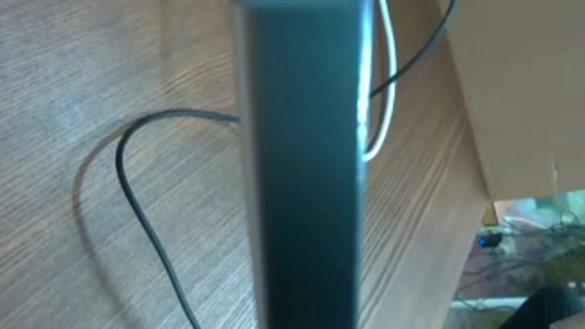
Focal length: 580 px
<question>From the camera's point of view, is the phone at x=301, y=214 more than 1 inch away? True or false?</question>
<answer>True</answer>
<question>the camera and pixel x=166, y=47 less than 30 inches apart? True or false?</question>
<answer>True</answer>
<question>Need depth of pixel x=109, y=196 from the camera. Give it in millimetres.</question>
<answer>Close to 335 millimetres.</answer>
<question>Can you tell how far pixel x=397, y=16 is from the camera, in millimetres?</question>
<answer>About 704 millimetres.</answer>
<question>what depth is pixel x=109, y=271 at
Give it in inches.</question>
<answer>Looks like 12.9 inches.</answer>
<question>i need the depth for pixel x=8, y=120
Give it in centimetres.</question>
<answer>I'd estimate 29.5 centimetres.</answer>
